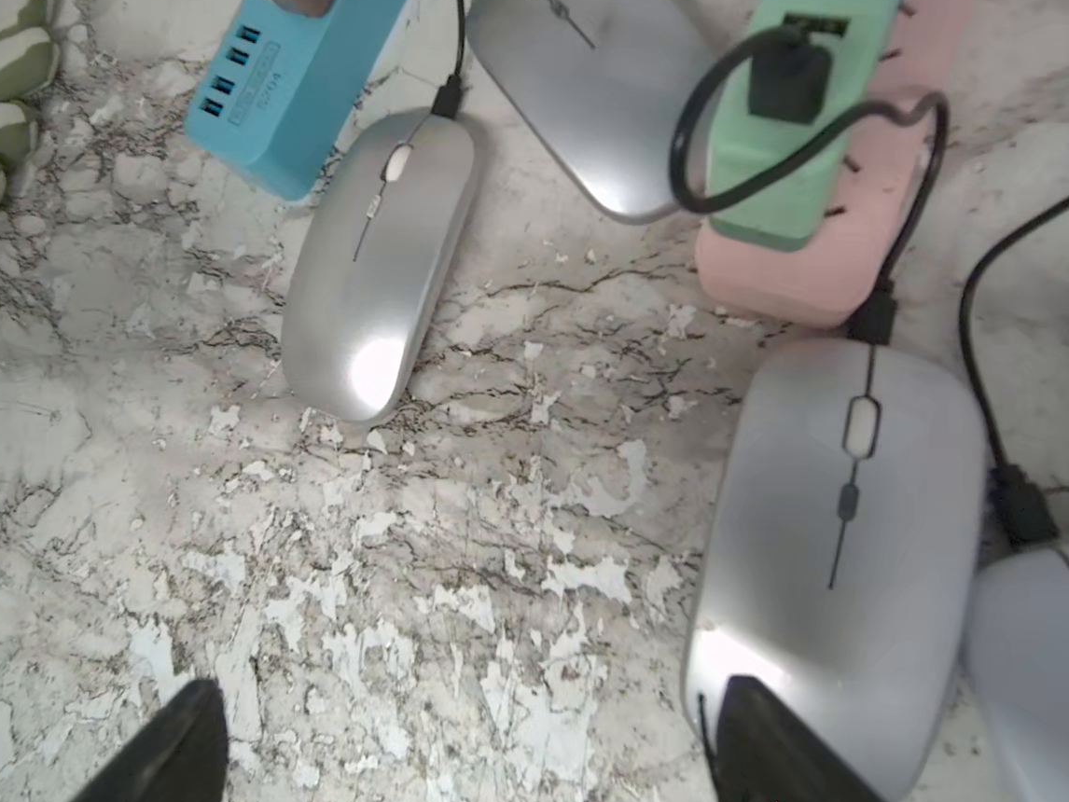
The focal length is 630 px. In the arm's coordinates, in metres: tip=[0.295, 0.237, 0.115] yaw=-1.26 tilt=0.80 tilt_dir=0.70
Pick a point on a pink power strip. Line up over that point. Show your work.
Pink power strip: pixel (807, 286)
Going straight down, the gripper lands at: (583, 631)
Error right in the image ~ 0.066 m
Error up in the image ~ 0.085 m
Image right, in the arm's axes = (cos(yaw), sin(yaw)) = (cos(-1.26), sin(-1.26)) = (0.306, -0.952)
Image up, in the arm's axes = (-sin(yaw), cos(yaw)) = (0.952, 0.306)
Move = error right * image right + error up * image up = 0.066 * (0.306, -0.952) + 0.085 * (0.952, 0.306) = (0.101, -0.037) m
New position = tip + move = (0.295, 0.237) + (0.101, -0.037) = (0.396, 0.200) m
Distance to move = sqrt(0.101**2 + (-0.037)**2) = 0.108 m
Lined up before moving (within 0.02 m)? 0.108 >= 0.02, so no
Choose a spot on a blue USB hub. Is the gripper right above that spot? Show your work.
Blue USB hub: pixel (291, 65)
Going straight down, the gripper lands at: (583, 631)
Error right in the image ~ -0.097 m
Error up in the image ~ 0.188 m
Image right, in the arm's axes = (cos(yaw), sin(yaw)) = (cos(-1.26), sin(-1.26)) = (0.306, -0.952)
Image up, in the arm's axes = (-sin(yaw), cos(yaw)) = (0.952, 0.306)
Move = error right * image right + error up * image up = -0.097 * (0.306, -0.952) + 0.188 * (0.952, 0.306) = (0.149, 0.150) m
New position = tip + move = (0.295, 0.237) + (0.149, 0.150) = (0.444, 0.387) m
Distance to move = sqrt(0.149**2 + 0.150**2) = 0.211 m
Lined up (within 0.02 m)? 0.211 >= 0.02, so no
